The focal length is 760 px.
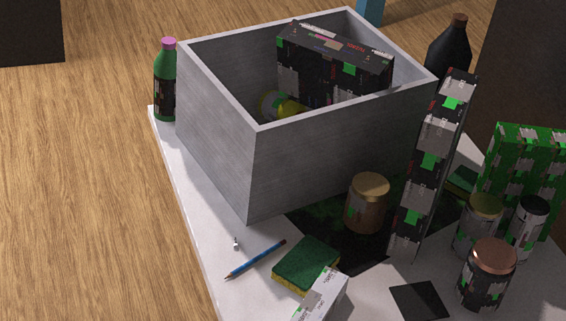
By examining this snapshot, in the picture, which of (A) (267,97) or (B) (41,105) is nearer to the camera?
(A) (267,97)

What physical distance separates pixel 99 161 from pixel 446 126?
1688mm

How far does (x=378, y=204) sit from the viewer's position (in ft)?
4.448

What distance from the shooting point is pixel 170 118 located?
5.242 feet

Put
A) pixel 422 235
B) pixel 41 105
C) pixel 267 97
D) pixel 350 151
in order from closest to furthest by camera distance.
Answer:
pixel 422 235 < pixel 350 151 < pixel 267 97 < pixel 41 105

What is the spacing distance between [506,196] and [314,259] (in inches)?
14.69

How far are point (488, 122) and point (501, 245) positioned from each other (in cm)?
69.7

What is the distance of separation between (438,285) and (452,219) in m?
0.179

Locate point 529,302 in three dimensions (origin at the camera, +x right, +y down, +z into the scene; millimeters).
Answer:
(431, 248, 1324)

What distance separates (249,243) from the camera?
4.457 feet

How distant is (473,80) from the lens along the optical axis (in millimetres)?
1285

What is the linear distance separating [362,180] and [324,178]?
0.284ft

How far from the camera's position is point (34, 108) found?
2797 mm

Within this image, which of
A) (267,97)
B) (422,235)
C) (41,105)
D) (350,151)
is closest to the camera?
(422,235)

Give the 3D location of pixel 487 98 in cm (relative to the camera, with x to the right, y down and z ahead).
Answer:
(50.9, -15.4, 188.6)

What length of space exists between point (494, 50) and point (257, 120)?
0.624 meters

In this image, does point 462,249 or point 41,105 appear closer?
point 462,249

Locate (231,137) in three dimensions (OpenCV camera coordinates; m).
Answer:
(-0.090, -0.041, 1.337)

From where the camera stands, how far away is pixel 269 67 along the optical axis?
62.46 inches

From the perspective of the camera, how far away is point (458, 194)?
151.6 centimetres

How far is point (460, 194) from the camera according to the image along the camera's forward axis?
151.2cm

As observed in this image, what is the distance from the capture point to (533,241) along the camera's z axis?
1.350m
